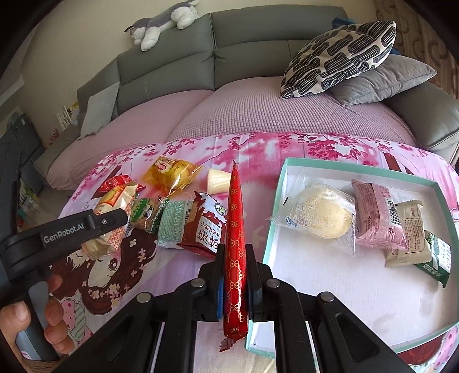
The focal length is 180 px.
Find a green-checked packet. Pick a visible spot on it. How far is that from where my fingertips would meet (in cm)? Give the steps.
Where the fingertips would meet: pixel (234, 251), depth ≈ 12.9 cm
Green-checked packet: pixel (171, 224), depth ≈ 20.6 cm
Ahead = object depth - fingertip depth = 20.6 - 12.9 = 7.7 cm
Right of the fingertips ≈ -7.6 cm
Down from the fingertips ≈ -1.0 cm
Distance = √(ahead² + right² + down²) = √(7.7² + (-7.6)² + (-1.0)²) = 10.9 cm
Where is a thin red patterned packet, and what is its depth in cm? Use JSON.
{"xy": [235, 241], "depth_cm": 10.2}
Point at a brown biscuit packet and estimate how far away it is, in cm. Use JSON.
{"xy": [205, 226], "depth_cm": 17.9}
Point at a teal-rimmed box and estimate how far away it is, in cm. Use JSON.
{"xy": [283, 183], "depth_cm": 20.5}
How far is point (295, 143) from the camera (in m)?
0.287
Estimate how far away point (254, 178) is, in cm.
25.8
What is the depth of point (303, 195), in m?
0.165
